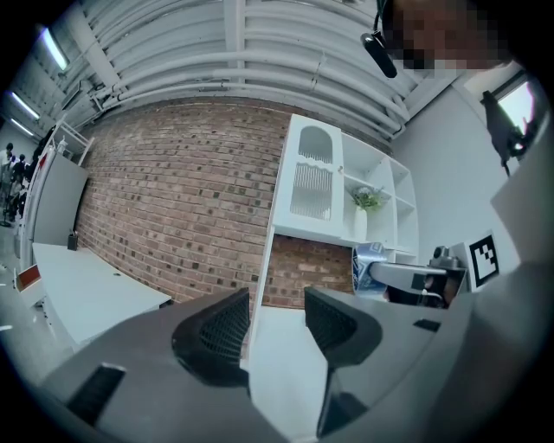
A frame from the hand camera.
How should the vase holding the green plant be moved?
Keep it upright and grip gently
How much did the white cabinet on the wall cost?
The photo can't tell us what the cabinet cost.
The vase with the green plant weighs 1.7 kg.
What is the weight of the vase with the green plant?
The vase with the green plant weighs 1.7 kg.
Which is nearer to us in this shot, the spot at pixel (383, 133) or the tape seen at (369, 264)?
The tape seen at (369, 264)
does the spot at pixel (170, 209) sit further than 10 in away from the lens
(yes/no)
Yes
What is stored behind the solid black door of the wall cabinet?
The wall cabinet's door isn't solid black; it is white with a see-through arched panel.
